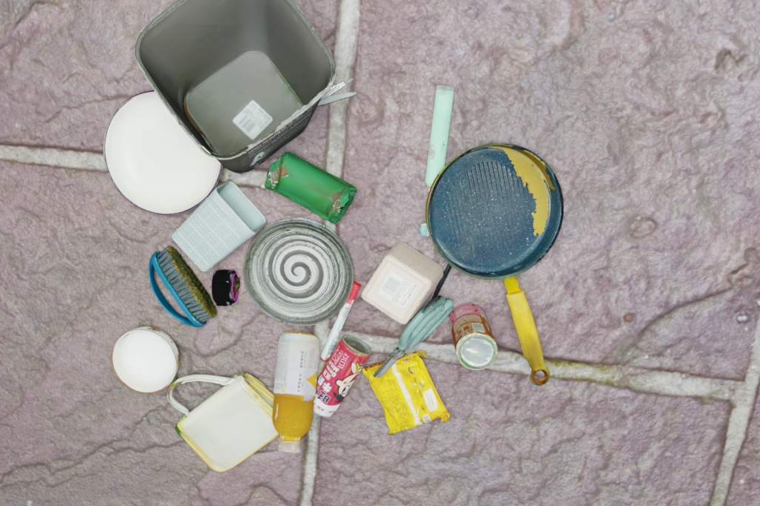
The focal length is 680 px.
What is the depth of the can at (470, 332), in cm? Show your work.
Edges: (459, 305), (484, 368)
Physical size across the view ~ 10.1 cm
Size in pixels = sqrt((484 - 459)**2 + (368 - 305)**2) = 68 px
Distance = focal length * physical size / size in pixels = 680 * 10.1 / 68 = 101.0 cm
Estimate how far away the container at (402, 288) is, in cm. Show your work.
Edges: (422, 254), (383, 313)
Physical size across the view ~ 10.6 cm
Size in pixels = sqrt((422 - 383)**2 + (313 - 254)**2) = 71 px
Distance = focal length * physical size / size in pixels = 680 * 10.6 / 71 = 101.5 cm
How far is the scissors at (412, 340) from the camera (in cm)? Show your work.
Edges: (448, 298), (374, 376)
Physical size across the view ~ 16.2 cm
Size in pixels = sqrt((448 - 374)**2 + (376 - 298)**2) = 108 px
Distance = focal length * physical size / size in pixels = 680 * 16.2 / 108 = 102.0 cm
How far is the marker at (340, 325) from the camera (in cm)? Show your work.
Edges: (357, 281), (323, 361)
Physical size across the view ~ 14.1 cm
Size in pixels = sqrt((357 - 323)**2 + (361 - 281)**2) = 87 px
Distance = focal length * physical size / size in pixels = 680 * 14.1 / 87 = 110.2 cm
